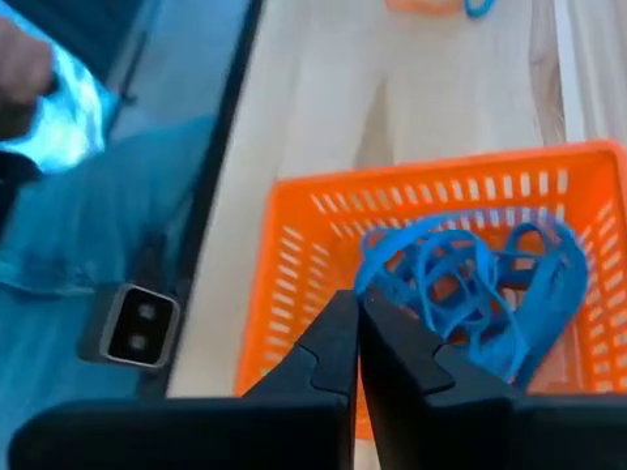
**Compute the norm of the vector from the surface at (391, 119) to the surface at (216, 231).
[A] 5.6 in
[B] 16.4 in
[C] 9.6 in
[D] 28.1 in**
A

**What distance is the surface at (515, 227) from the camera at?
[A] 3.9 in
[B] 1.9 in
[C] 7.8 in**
C

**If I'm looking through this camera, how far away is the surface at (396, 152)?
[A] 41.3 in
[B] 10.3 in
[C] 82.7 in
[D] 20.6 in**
B

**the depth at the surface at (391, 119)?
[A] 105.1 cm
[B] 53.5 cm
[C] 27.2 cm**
C

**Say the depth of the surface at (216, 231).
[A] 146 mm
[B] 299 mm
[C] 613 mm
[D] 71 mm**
B

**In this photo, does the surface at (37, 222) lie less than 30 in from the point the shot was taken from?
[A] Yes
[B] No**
A

